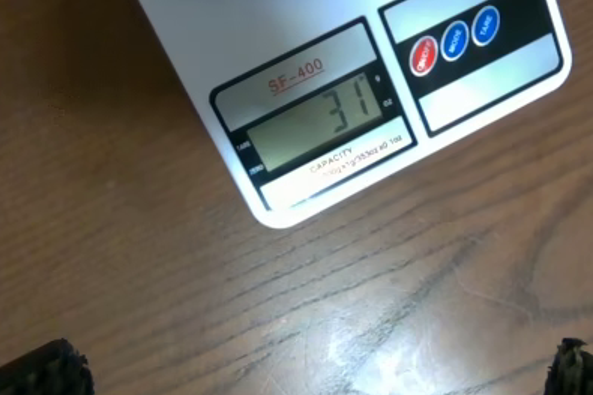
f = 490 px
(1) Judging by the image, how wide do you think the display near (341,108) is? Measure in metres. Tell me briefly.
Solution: Side to side, the width of the display near (341,108) is about 0.018 m.
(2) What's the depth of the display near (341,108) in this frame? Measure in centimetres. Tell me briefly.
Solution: The display near (341,108) appears at a camera distance of 19.2 cm.
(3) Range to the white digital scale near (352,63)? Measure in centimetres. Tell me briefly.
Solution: The range from the camera to the white digital scale near (352,63) is 18.9 cm.
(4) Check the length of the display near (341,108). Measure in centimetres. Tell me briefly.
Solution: Physically, the display near (341,108) is about 5.1 cm in length.
